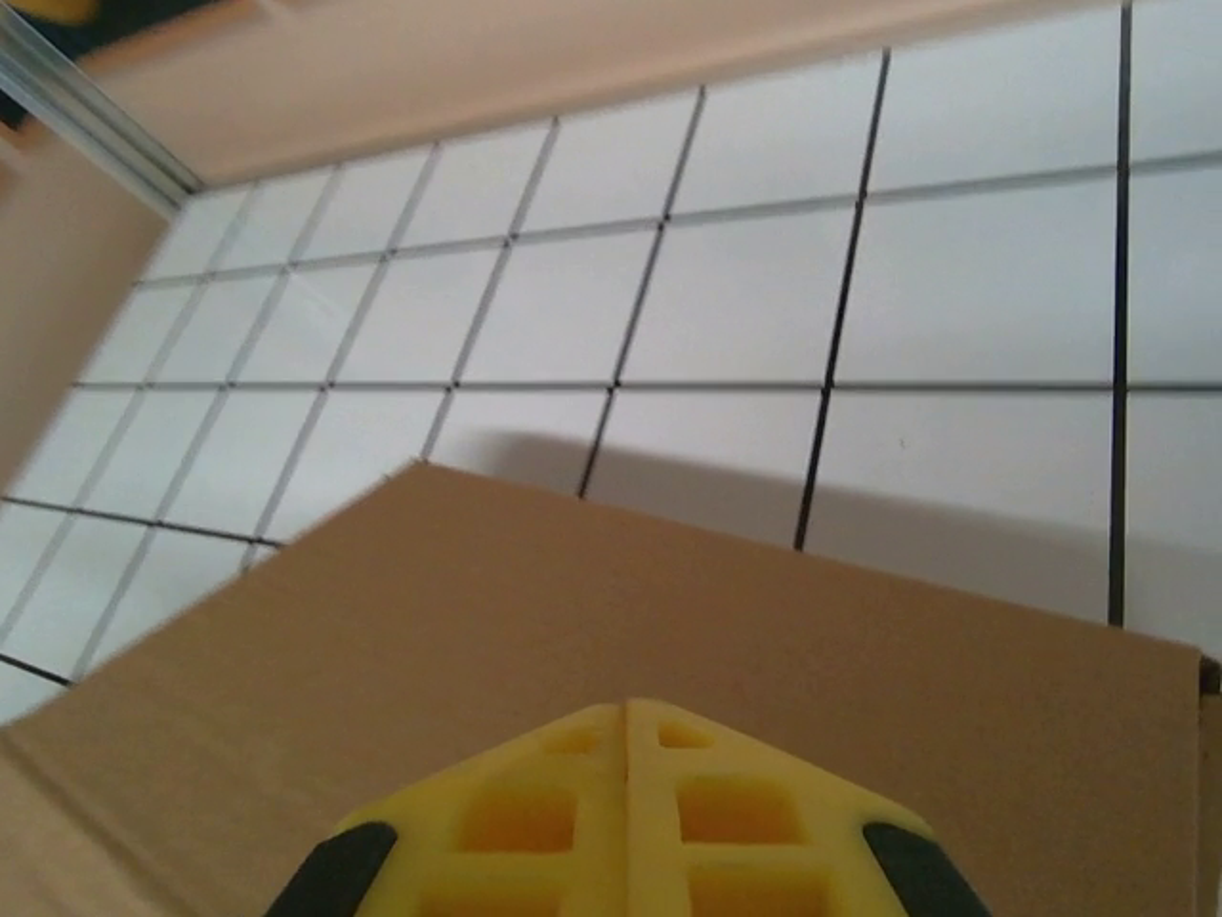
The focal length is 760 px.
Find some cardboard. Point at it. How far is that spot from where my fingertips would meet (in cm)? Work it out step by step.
Where the fingertips would meet: pixel (627, 744), depth: about 9.3 cm
Cardboard: pixel (461, 610), depth: about 23.0 cm
Forward = object depth - fingertip depth = 23.0 - 9.3 = 13.7 cm
Right of the fingertips: about -4.8 cm
Down from the fingertips: about 0.9 cm
Total distance = sqrt(forward^2 + right^2 + down^2) = sqrt(13.7^2 + (-4.8)^2 + 0.9^2) = 14.5 cm
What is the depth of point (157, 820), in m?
0.173
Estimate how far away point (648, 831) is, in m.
0.062
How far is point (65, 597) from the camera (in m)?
0.473
